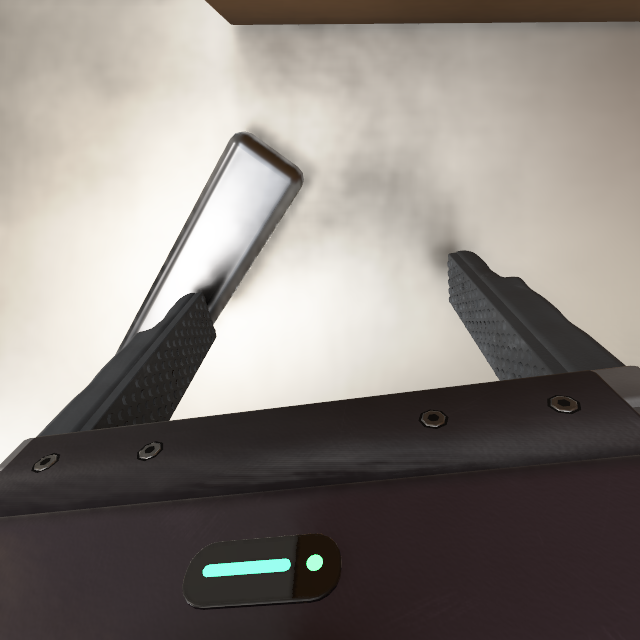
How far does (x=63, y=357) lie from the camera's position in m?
0.232

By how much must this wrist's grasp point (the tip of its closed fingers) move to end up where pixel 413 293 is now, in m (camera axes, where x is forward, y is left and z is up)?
(0.021, -0.045, 0.003)

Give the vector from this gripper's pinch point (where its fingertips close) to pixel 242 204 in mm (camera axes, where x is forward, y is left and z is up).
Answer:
(-13, 36, 39)

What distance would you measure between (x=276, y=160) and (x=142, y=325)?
0.104 metres

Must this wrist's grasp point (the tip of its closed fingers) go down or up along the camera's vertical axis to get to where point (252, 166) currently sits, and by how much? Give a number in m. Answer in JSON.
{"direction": "up", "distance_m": 0.053}

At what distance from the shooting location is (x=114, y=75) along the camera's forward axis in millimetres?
169

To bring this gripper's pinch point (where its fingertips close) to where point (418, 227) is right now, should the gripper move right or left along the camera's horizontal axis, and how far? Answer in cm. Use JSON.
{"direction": "right", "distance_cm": 4.4}

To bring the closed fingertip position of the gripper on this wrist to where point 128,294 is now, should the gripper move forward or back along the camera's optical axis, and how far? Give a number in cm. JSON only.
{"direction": "forward", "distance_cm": 2.7}

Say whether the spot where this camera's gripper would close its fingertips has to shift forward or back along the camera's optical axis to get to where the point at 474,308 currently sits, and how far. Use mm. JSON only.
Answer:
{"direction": "back", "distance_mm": 41}

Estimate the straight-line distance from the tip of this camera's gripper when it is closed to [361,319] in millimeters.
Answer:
36

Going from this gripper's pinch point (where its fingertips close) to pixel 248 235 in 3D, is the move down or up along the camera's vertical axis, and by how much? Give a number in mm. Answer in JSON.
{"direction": "up", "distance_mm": 27}

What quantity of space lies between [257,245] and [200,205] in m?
0.029

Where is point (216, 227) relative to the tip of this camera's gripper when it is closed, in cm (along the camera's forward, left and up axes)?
(-0.8, 4.8, 3.0)

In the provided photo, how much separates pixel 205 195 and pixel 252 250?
1.19 inches

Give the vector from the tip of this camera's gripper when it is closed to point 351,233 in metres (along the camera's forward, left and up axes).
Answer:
(0.009, -0.013, 0.031)

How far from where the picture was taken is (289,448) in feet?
0.220

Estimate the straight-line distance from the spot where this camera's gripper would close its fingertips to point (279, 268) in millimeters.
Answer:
33

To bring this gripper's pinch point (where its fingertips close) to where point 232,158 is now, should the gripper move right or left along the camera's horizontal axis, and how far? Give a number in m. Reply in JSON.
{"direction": "left", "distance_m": 0.038}

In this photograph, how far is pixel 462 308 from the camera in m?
0.159

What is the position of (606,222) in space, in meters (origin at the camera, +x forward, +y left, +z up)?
(0.187, -0.133, 0.045)
